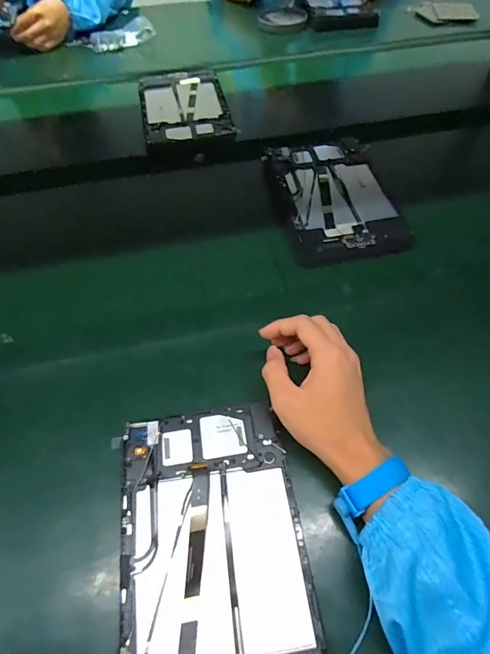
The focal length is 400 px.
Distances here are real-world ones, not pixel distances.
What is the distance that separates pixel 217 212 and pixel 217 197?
26 mm

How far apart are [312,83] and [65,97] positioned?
675mm

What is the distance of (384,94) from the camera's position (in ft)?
3.626

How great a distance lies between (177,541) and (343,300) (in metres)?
0.310

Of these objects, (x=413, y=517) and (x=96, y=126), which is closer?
(x=413, y=517)

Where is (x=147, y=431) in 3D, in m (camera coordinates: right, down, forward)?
(-0.095, 0.102, 0.388)

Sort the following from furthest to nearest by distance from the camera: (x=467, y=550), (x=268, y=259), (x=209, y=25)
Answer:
(x=209, y=25), (x=268, y=259), (x=467, y=550)

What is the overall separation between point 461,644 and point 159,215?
25.22 inches

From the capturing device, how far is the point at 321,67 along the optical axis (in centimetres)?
104.6

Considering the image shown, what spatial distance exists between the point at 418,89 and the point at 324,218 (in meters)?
0.815

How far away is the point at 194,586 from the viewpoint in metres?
0.316

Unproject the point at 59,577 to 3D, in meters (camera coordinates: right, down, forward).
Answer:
(-0.161, 0.217, 0.345)

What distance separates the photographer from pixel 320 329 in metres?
0.372

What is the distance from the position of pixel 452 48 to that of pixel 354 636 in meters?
1.248

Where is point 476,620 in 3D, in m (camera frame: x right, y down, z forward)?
(0.152, 0.192, 0.261)

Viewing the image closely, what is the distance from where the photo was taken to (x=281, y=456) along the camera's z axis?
0.370 metres

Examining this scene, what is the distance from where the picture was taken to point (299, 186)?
590mm

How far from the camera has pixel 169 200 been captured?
26.45 inches

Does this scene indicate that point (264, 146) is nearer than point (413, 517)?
No

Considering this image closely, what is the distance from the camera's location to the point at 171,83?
780mm

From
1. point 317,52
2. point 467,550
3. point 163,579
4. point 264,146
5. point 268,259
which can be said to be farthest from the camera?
point 317,52

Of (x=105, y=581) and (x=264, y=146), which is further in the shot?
(x=264, y=146)

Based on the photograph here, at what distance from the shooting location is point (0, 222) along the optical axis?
2.027 feet
